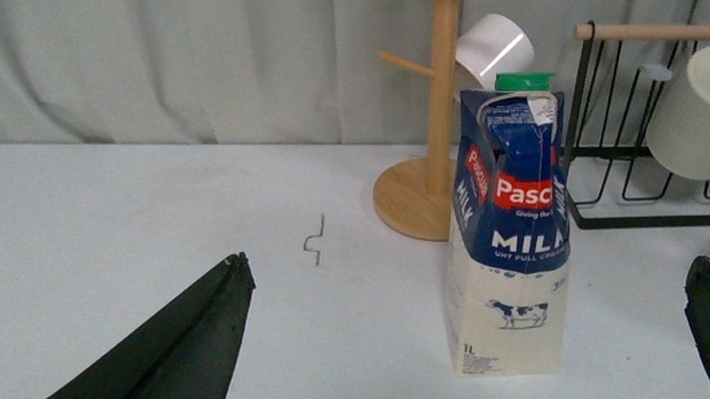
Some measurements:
Euclidean distance to the milk from fingertips (centimetres) ... 18.4
